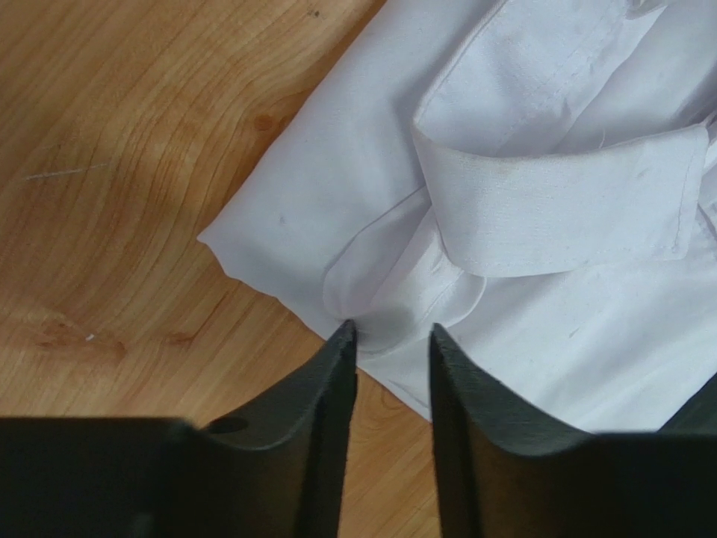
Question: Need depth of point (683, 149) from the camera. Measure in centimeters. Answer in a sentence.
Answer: From the look of it, point (683, 149) is 15.0 cm from the camera.

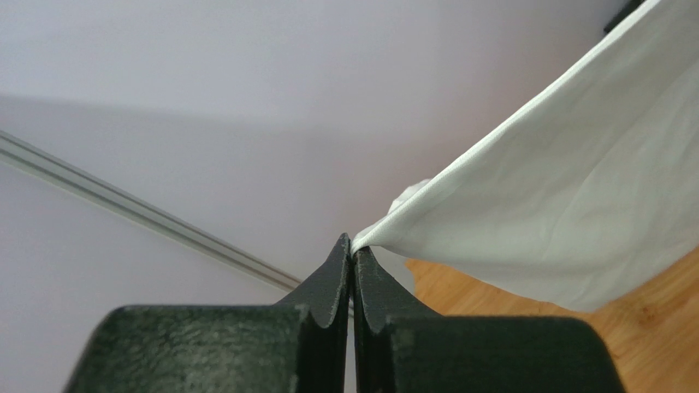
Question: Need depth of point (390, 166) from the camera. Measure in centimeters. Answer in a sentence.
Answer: From the look of it, point (390, 166) is 77.2 cm from the camera.

